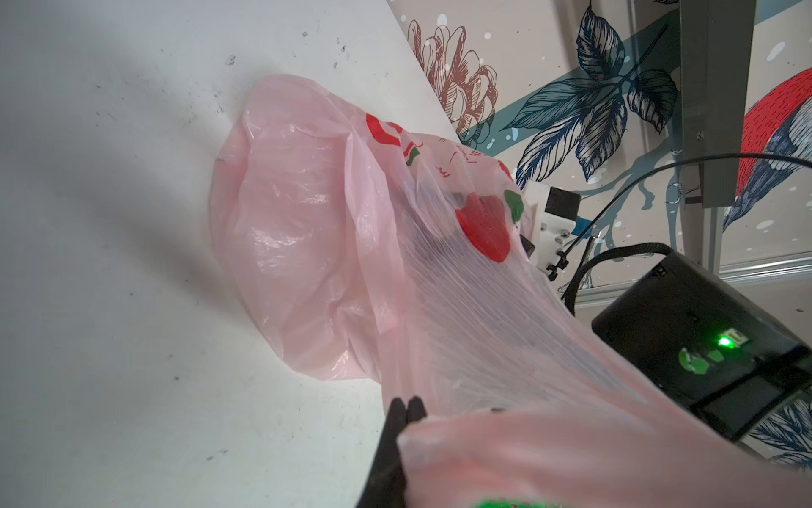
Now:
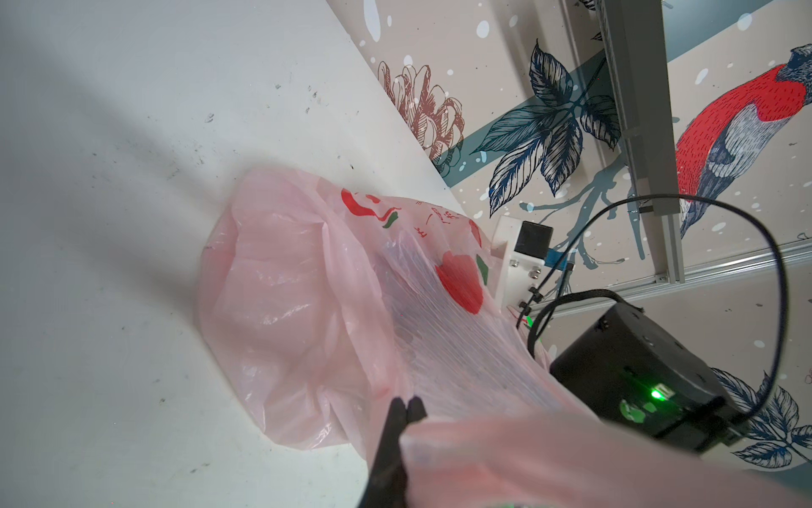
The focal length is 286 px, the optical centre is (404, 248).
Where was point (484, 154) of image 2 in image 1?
[515, 131]
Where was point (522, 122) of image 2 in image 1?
[561, 97]
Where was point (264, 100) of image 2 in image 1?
[290, 47]
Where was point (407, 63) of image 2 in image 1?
[441, 23]
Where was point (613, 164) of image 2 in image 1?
[657, 149]
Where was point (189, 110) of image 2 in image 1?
[208, 48]
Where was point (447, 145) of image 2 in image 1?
[476, 119]
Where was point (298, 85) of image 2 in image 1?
[326, 36]
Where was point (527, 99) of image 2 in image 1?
[570, 71]
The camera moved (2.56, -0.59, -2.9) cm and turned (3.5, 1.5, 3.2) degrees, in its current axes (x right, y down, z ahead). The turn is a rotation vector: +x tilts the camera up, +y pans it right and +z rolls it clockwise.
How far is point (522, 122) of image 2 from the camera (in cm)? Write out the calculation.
Same point in image 1: (561, 97)
Lens distortion: small, but non-square pixels can throw off triangulation
Depth ≈ 61.1 cm
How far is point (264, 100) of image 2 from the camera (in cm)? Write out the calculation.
Same point in image 1: (290, 47)
Lens distortion: small, but non-square pixels can throw off triangulation
Depth ≈ 30.5 cm
